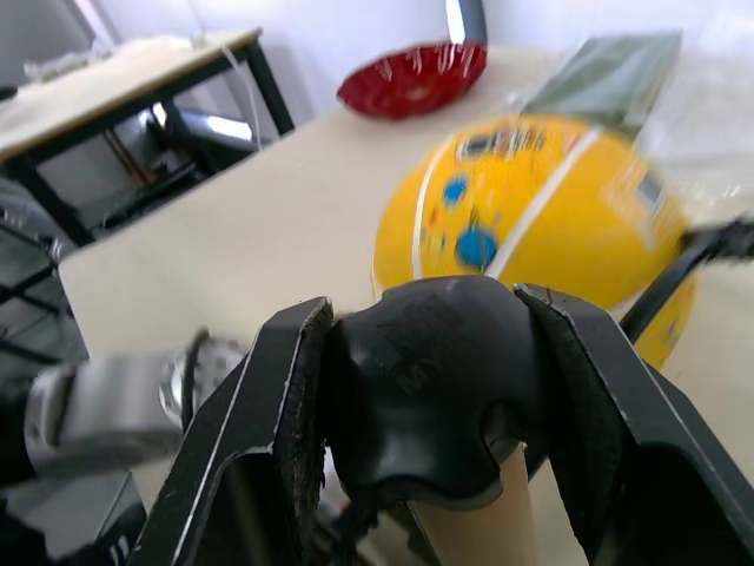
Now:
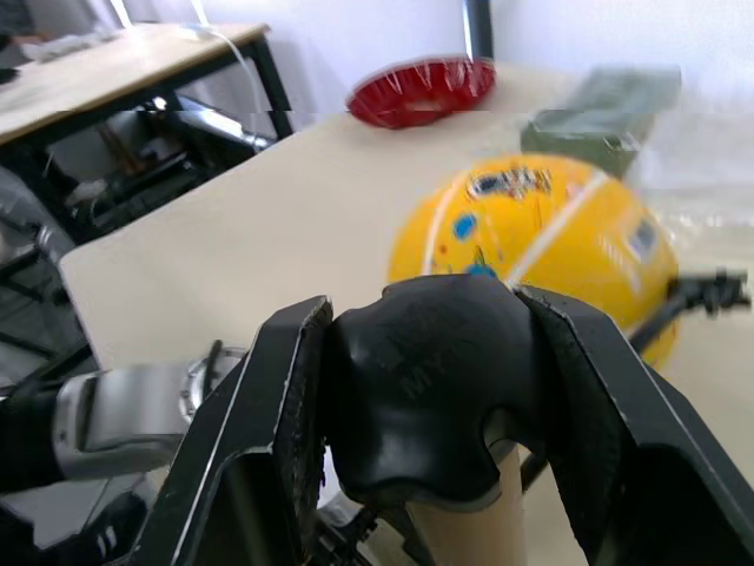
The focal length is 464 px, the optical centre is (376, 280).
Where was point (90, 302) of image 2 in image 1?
[86, 307]
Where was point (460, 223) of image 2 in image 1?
[449, 188]
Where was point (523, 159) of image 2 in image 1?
[514, 119]
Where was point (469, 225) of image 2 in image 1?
[459, 189]
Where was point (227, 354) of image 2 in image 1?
[213, 343]
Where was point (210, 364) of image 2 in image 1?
[192, 354]
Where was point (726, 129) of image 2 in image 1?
[735, 90]
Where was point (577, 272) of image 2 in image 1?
[579, 229]
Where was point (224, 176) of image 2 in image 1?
[222, 176]
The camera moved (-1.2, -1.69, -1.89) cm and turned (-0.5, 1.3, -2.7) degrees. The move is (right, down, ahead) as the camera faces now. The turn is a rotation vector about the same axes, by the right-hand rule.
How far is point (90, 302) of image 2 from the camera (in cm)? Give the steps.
Same point in image 1: (86, 307)
Lens distortion: small
With the camera's turn undone = (86, 307) rotated by (0.5, -1.3, 2.7) degrees = (70, 289)
Parallax in x = 70 - 90 = -20 px
Pixels from centre = 70 - 376 = -306 px
Depth = (focal length * move right - pixels from centre * move ahead) / parallax = (464 * (-1.2) - (-306) * (-1.89)) / (-20) = (-556.8 - 578.34) / (-20) = -1135.14 / (-20) = 56.8 cm
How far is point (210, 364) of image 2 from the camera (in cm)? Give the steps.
Same point in image 1: (192, 354)
Lens distortion: small
With the camera's turn undone = (192, 354) rotated by (0.5, -1.3, 2.7) degrees = (177, 341)
Parallax in x = 177 - 210 = -33 px
Pixels from centre = 177 - 376 = -199 px
Depth = (focal length * move right - pixels from centre * move ahead) / parallax = (464 * (-1.2) - (-199) * (-1.89)) / (-33) = (-556.8 - 376.11) / (-33) = -932.91 / (-33) = 28.3 cm
